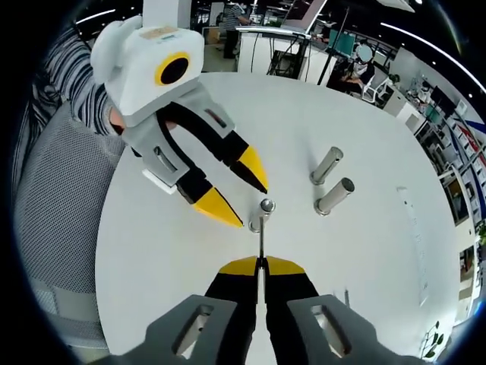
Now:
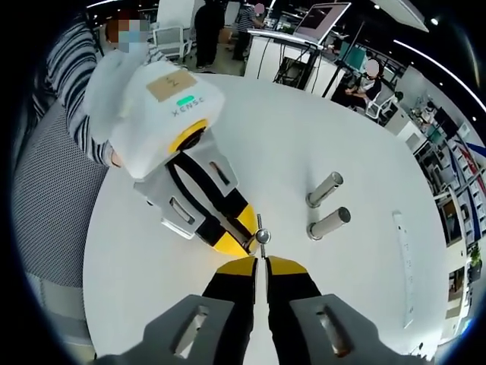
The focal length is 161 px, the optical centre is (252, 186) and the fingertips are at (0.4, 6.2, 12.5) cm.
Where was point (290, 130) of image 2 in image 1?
[287, 115]
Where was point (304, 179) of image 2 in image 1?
[306, 158]
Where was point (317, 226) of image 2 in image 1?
[323, 200]
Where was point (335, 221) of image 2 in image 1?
[340, 193]
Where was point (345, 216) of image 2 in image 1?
[348, 186]
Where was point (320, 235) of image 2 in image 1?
[328, 209]
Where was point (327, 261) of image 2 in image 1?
[337, 236]
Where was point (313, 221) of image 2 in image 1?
[319, 197]
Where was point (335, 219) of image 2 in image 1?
[339, 191]
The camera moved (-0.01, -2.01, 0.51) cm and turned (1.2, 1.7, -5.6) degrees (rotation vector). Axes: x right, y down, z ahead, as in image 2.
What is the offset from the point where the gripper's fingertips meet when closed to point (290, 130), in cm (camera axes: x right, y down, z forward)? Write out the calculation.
In image 1: (287, 115)
Lens distortion: small
Corrected for the turn = (287, 115) rotated by (-1.2, -1.7, 5.6) degrees = (288, 123)
Parallax in y = 123 - 130 = -7 px, too small to triangulate
Depth ≈ 31.2 cm
Right of the camera ≈ 7.7 cm
Down from the camera ≈ -11.5 cm
From the fingertips = (right, down, depth) - fingertips = (7.7, -11.5, 31.2) - (0.4, 6.2, 12.5) = (7.3, -17.7, 18.7) cm
Between the fingers? no
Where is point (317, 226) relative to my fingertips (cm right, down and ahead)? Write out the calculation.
In image 1: (323, 200)
Lens distortion: too large to triangulate
Depth ≈ 18.9 cm
Right of the camera ≈ 8.2 cm
Down from the camera ≈ 5.1 cm
From the fingertips = (right, down, depth) - fingertips = (8.2, 5.1, 18.9) - (0.4, 6.2, 12.5) = (7.8, -1.1, 6.4) cm
Between the fingers? no
